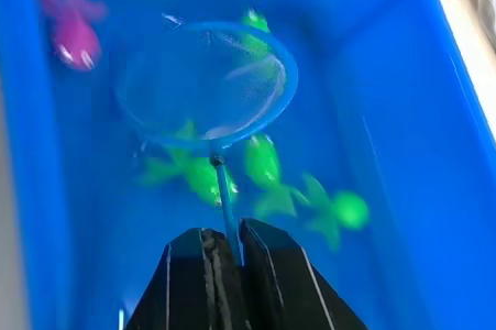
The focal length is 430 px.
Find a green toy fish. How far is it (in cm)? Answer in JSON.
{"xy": [344, 210], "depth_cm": 20.7}
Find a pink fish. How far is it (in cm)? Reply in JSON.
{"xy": [73, 12], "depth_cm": 17.3}
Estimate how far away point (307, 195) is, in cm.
20.2
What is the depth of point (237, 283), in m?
0.071
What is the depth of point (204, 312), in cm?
6.3
